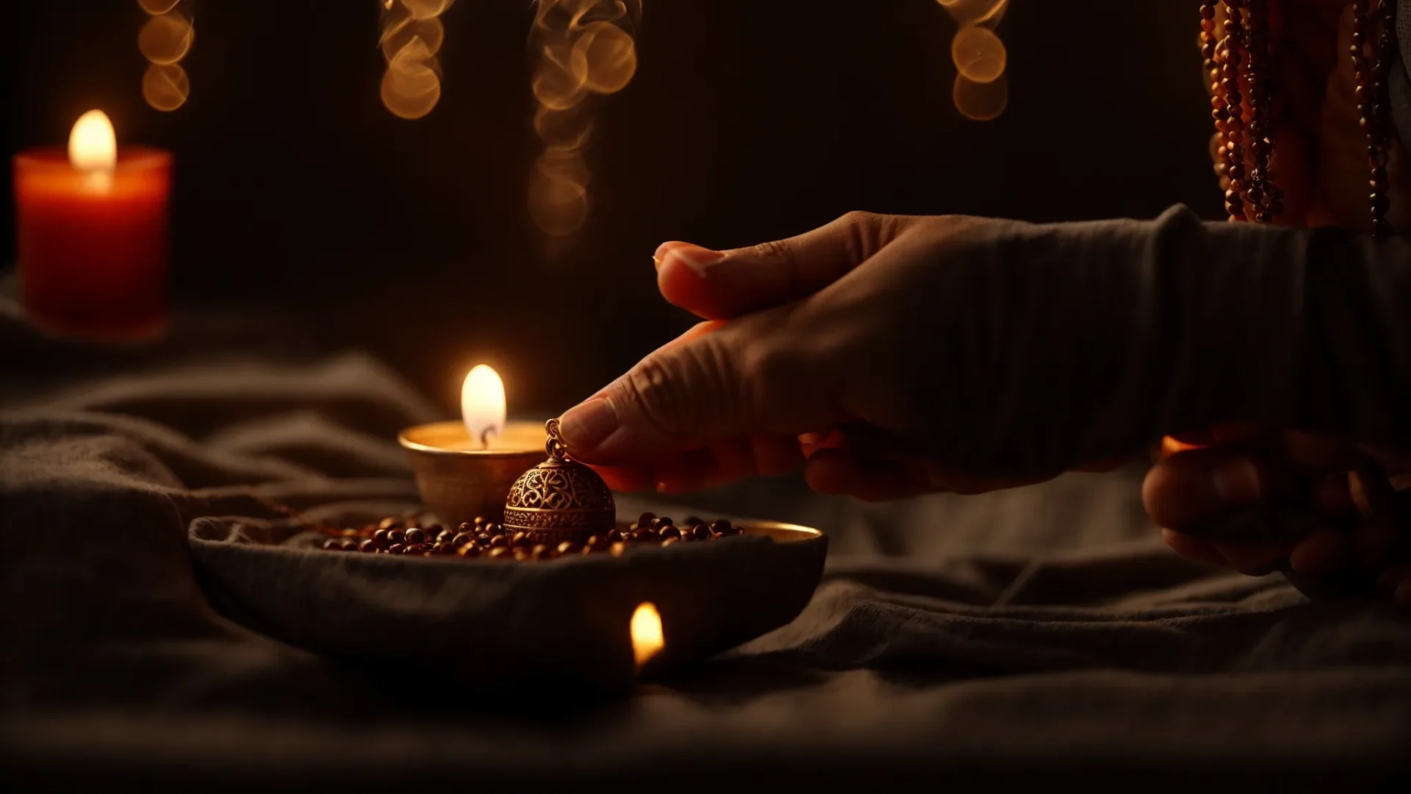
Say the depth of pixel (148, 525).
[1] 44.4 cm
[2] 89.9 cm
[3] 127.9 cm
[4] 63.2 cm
4
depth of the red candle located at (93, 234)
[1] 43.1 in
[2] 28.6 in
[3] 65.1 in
2
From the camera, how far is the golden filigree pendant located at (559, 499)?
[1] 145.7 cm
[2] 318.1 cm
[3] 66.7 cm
3
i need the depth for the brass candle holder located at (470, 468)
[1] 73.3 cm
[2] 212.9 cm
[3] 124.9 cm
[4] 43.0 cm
1
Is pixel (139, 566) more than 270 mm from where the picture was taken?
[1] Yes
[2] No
1
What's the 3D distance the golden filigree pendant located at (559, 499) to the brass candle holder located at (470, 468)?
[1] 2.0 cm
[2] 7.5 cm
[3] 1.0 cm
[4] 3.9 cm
2
